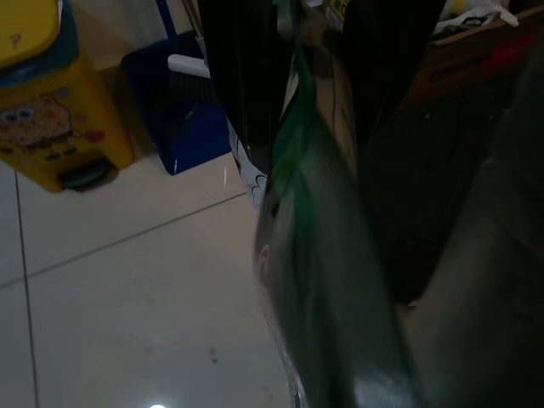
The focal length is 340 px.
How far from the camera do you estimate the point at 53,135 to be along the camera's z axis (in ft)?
1.878

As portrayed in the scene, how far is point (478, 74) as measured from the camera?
791 millimetres

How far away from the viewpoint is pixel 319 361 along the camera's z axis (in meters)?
0.061

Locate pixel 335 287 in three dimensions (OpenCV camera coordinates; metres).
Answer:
(0.011, 0.014, 0.061)

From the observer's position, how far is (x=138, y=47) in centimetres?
77.3

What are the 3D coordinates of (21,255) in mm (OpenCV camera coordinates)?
(-476, 82, 628)

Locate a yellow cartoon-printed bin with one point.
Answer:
(56,93)

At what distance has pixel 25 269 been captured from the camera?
0.617 metres

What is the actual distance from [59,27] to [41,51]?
49mm

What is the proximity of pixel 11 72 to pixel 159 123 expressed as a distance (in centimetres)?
33.9

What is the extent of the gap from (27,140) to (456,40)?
2.655 feet

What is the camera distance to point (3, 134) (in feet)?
1.732

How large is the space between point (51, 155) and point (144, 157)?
0.181 m

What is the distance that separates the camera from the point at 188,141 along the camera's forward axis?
0.760m

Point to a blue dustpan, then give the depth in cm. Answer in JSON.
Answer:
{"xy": [183, 102], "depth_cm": 80.5}

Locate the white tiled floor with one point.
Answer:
(127,288)

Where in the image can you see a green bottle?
(327,288)

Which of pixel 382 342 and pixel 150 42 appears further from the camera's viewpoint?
pixel 150 42

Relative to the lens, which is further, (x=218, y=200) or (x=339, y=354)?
(x=218, y=200)

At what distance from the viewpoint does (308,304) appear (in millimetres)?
64
